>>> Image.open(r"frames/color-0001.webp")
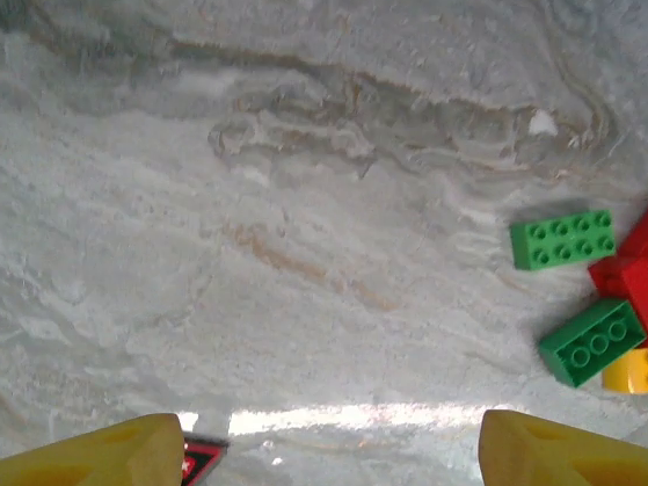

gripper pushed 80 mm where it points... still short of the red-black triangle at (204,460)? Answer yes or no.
yes

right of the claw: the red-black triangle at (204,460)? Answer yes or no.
no

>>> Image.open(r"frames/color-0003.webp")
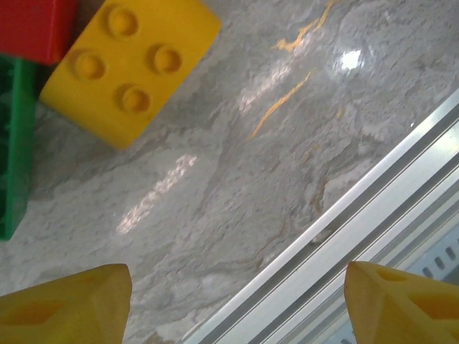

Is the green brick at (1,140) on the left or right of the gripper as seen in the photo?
left

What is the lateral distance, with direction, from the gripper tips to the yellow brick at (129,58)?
33 mm to the left

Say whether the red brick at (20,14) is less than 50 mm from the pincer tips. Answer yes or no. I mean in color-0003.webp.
no

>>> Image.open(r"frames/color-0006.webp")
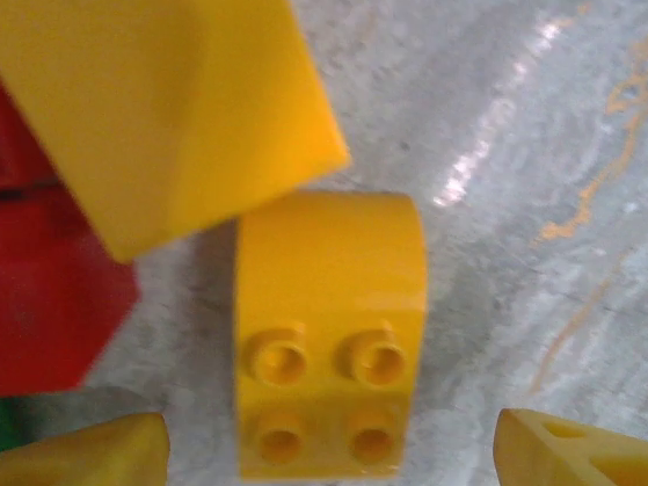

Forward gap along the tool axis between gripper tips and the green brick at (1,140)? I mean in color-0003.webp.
23 mm

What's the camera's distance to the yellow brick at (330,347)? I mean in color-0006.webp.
75 mm

